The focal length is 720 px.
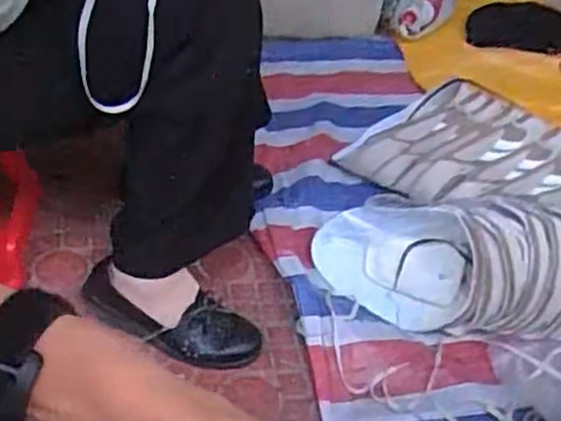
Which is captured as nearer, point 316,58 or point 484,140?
point 484,140

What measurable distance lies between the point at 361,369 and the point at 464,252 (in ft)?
0.734

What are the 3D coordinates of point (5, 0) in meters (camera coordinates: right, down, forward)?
(-0.230, -0.175, 0.595)

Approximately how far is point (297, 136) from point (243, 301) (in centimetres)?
40.4

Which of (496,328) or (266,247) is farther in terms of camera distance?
(266,247)

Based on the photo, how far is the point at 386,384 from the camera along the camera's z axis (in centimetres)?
97.4

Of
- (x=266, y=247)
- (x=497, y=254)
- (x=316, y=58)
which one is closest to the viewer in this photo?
(x=497, y=254)

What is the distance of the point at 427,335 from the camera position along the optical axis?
1047 millimetres

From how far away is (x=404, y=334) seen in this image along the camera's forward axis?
105.0cm

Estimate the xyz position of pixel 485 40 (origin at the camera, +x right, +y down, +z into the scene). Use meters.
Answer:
(0.445, -0.369, 1.631)

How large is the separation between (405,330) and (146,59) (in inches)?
21.52

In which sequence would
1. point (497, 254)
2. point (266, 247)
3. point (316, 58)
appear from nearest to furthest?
point (497, 254) < point (266, 247) < point (316, 58)

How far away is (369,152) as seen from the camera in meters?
1.230

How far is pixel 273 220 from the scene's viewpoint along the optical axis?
1166 mm

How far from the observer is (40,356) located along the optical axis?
0.812ft

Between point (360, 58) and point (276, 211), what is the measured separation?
52.5 centimetres

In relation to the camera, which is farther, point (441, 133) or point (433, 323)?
point (441, 133)

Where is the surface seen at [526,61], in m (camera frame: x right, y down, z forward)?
(0.507, -0.307, 1.552)

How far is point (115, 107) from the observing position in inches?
31.77

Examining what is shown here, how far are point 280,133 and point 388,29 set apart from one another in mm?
388

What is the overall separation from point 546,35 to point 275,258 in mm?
903

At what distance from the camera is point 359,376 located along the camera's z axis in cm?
99.5

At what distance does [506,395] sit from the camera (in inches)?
38.65
